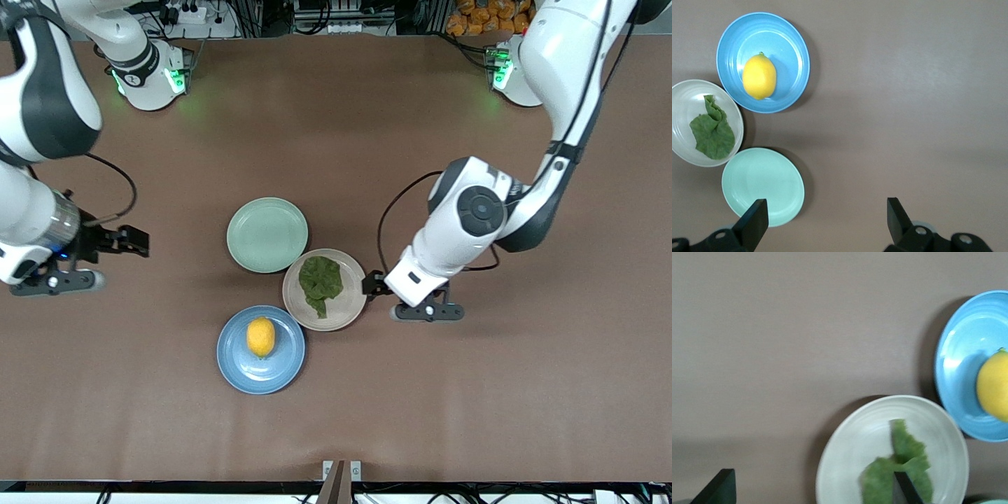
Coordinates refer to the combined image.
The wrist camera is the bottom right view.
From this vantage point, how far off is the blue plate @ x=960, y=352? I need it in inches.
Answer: 14.1 in
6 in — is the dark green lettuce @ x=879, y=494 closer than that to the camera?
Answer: No
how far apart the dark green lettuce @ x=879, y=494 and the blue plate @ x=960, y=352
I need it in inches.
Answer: 8.3 in
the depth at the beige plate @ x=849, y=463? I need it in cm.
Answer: 31.7 cm
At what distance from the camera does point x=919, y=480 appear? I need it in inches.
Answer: 13.0 in
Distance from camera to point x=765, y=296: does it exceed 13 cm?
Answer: Yes
